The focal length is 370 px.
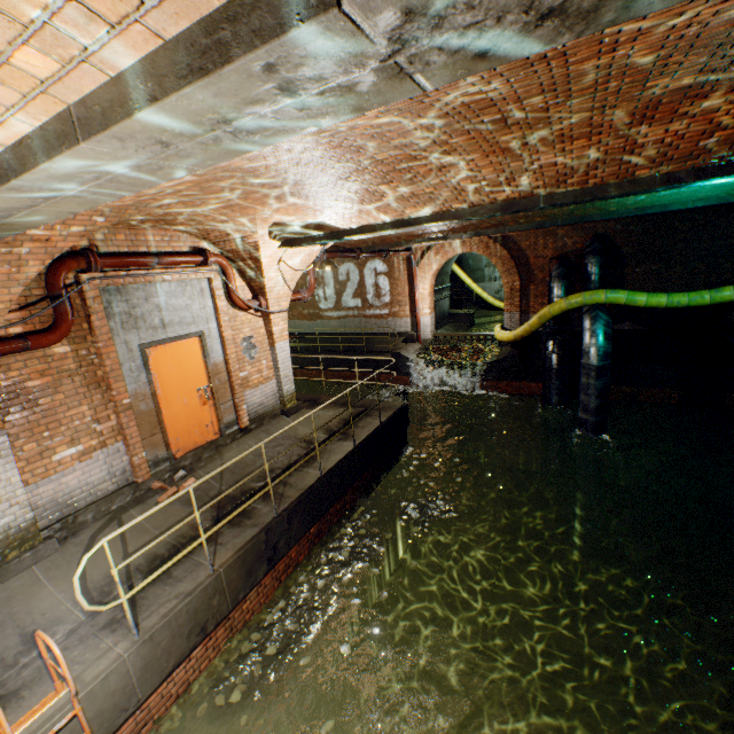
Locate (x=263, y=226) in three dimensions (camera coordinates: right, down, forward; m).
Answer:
(-1.79, -2.43, 6.34)

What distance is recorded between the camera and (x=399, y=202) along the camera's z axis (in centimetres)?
527

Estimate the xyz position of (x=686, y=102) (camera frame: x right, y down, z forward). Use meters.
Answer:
(2.61, -2.16, 3.00)

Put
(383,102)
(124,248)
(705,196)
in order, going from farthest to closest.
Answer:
(705,196) → (124,248) → (383,102)

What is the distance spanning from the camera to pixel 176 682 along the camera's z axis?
452 centimetres

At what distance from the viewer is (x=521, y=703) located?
297 inches

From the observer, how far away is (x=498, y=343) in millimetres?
15727

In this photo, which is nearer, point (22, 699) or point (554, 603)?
point (22, 699)

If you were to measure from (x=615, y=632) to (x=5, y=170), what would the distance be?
12887 millimetres

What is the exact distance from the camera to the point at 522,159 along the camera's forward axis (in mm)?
4016

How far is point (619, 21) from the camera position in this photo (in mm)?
1020

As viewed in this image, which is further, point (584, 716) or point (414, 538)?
point (414, 538)

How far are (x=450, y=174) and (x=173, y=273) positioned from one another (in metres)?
4.86

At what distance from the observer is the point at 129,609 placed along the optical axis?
4.00 meters

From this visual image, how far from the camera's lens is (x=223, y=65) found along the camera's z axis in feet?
3.45

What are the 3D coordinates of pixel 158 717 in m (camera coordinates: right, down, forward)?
(-2.46, 4.14, 4.33)

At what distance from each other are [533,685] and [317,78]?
1085cm

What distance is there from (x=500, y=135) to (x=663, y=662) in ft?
37.0

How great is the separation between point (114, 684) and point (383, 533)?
647 centimetres

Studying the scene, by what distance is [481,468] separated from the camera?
14.7 metres

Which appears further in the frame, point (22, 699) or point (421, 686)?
point (421, 686)

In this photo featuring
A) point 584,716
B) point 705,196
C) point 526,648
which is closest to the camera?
point 584,716

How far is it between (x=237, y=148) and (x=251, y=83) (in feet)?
1.95
